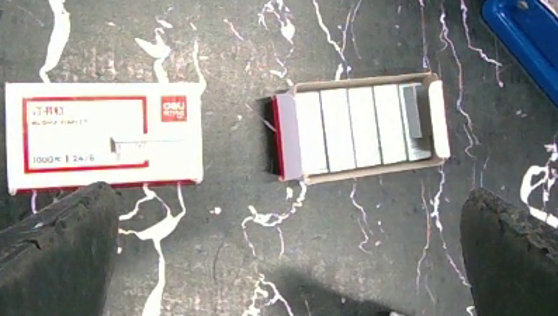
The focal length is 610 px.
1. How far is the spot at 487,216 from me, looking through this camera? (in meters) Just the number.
0.127
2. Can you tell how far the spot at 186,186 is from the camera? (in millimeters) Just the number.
247
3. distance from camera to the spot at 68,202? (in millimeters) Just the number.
129
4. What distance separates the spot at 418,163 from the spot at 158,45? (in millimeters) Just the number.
125
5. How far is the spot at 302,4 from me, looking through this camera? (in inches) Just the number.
10.3
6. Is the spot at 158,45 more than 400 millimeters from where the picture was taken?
no
